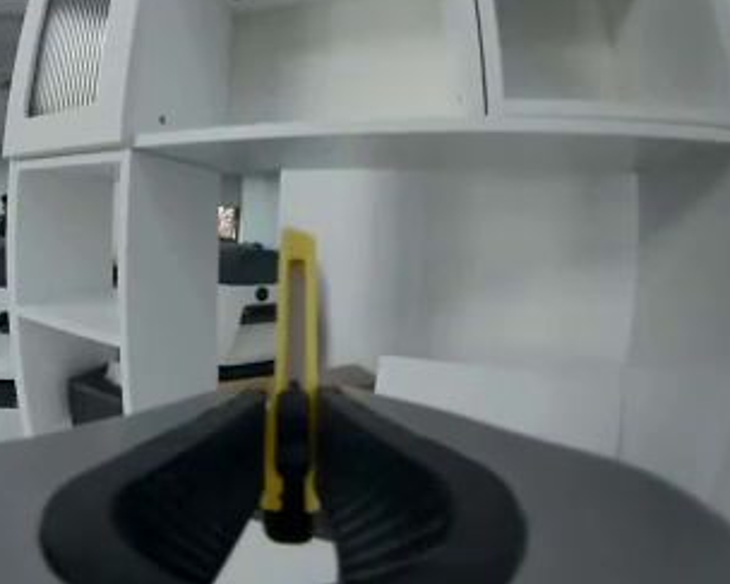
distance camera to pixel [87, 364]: 610 millimetres
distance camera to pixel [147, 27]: 330 millimetres
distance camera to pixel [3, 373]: 784 millimetres
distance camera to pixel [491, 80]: 292 millimetres
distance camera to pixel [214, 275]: 596 millimetres
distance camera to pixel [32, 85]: 354 millimetres
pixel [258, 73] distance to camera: 543 millimetres
